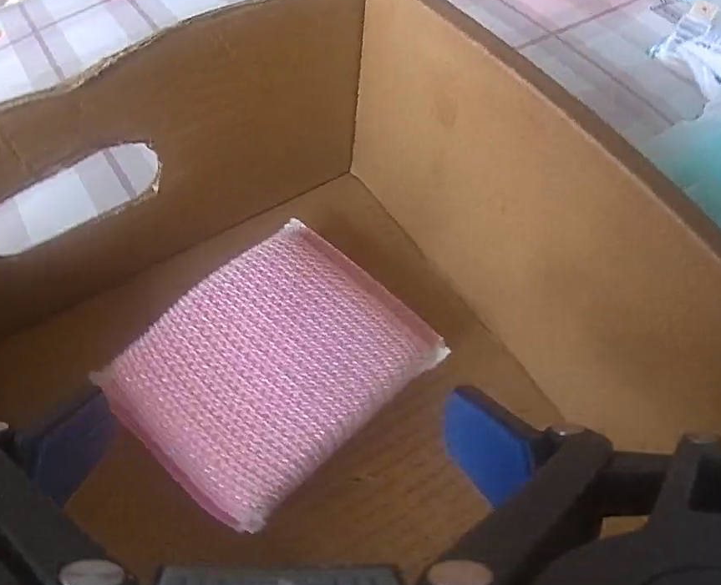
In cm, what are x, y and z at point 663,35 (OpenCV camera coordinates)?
(24.5, -19.4, 42.0)

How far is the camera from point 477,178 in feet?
0.742

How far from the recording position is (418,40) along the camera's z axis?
0.711 ft

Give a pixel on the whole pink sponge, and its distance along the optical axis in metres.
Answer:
(273, 374), 0.228 metres

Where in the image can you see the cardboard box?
(524, 148)

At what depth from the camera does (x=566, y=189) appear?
0.190m

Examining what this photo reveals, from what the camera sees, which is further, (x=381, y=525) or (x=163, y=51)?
(x=381, y=525)

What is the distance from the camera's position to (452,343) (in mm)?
266

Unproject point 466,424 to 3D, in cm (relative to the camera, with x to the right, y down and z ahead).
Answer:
(2.4, 2.9, 13.6)

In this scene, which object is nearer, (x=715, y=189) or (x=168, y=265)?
(x=715, y=189)

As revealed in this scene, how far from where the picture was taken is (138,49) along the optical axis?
0.633 feet

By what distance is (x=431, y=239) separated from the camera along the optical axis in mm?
274

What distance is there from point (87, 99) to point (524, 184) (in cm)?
15.4

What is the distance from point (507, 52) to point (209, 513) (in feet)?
0.624

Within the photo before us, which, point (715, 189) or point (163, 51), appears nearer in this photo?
point (163, 51)

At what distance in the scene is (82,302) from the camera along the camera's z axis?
265 mm

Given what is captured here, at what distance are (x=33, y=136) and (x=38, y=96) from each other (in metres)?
0.016

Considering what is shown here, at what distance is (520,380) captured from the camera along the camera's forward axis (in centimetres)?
25.5

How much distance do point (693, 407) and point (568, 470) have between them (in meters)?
0.117
